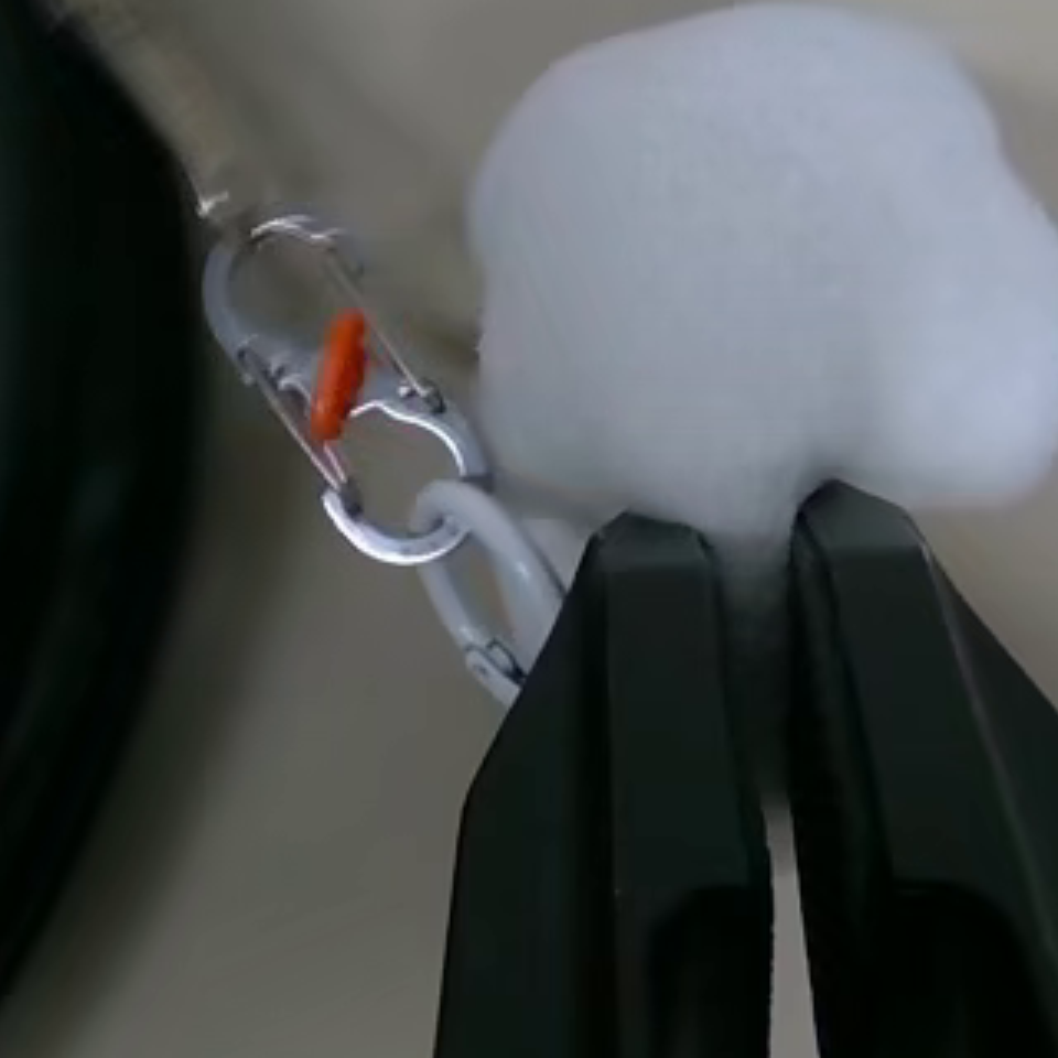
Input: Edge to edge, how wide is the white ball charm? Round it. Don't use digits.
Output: Four centimetres
